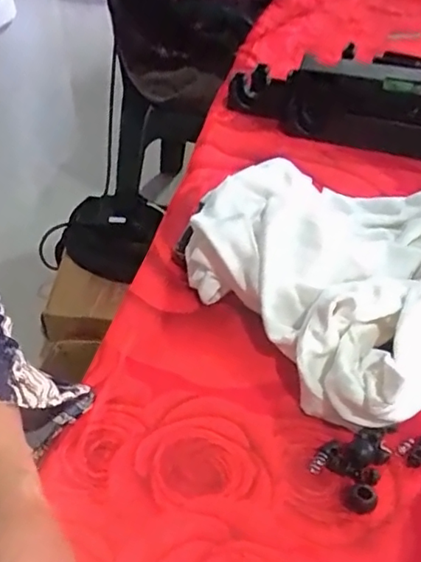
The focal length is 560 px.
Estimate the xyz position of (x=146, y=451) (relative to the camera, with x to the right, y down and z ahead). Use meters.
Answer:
(-0.036, 0.096, 0.302)

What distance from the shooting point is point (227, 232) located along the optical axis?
368 mm

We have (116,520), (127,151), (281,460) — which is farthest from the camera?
(127,151)

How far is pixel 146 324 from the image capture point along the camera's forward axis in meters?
0.383

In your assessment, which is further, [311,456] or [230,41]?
[230,41]

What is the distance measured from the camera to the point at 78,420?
1.054ft

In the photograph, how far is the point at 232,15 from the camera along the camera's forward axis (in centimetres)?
84.0

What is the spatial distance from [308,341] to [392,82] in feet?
1.067

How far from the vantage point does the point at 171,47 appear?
902mm

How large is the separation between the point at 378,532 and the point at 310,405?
0.079 meters

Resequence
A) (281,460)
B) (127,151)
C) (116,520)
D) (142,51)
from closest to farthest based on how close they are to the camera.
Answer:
(116,520) < (281,460) < (142,51) < (127,151)

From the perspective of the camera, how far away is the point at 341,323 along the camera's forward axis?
329 mm

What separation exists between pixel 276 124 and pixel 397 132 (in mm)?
116

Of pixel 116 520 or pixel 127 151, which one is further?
pixel 127 151

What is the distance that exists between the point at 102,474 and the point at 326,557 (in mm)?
126

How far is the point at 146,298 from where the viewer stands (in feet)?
1.316

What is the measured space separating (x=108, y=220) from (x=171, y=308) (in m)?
0.550

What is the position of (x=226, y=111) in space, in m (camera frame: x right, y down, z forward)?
(0.016, -0.163, 0.608)

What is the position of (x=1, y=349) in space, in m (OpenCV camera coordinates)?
(-0.108, 0.037, 0.288)

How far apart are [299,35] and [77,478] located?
64.4cm

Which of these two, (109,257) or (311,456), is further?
(109,257)

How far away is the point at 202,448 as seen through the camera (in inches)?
12.02

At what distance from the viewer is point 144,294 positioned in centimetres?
40.3
